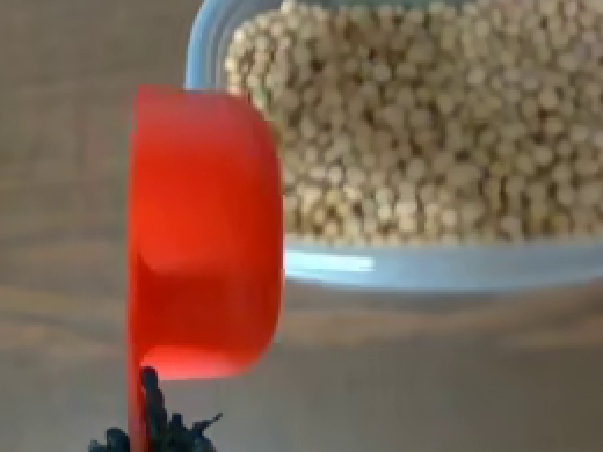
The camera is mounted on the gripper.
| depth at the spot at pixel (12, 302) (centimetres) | 32.1 |
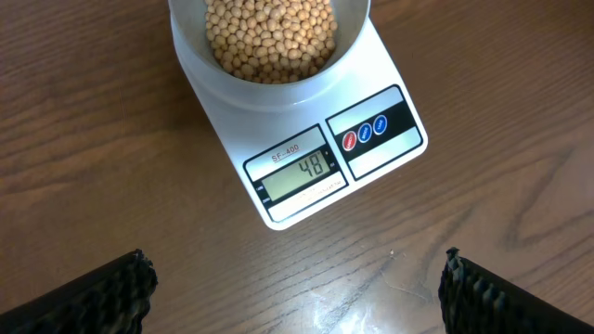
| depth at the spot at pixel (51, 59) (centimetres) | 24.3 |
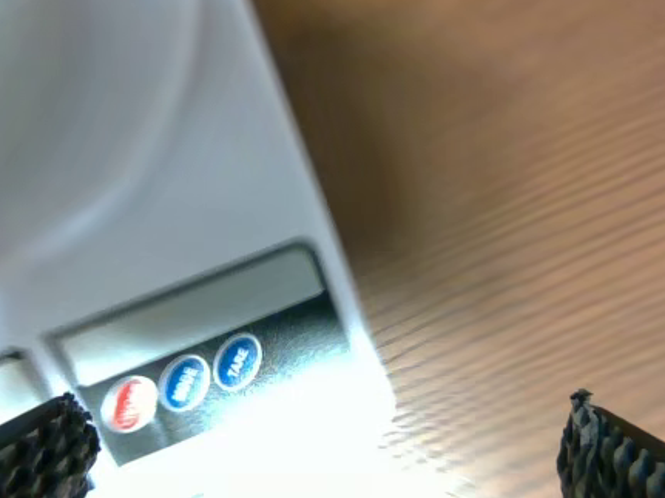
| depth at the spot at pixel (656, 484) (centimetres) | 7.2 |
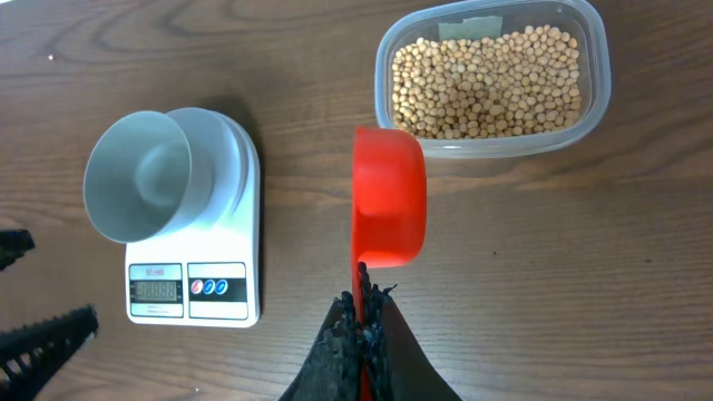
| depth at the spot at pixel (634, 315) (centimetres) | 27.1 |
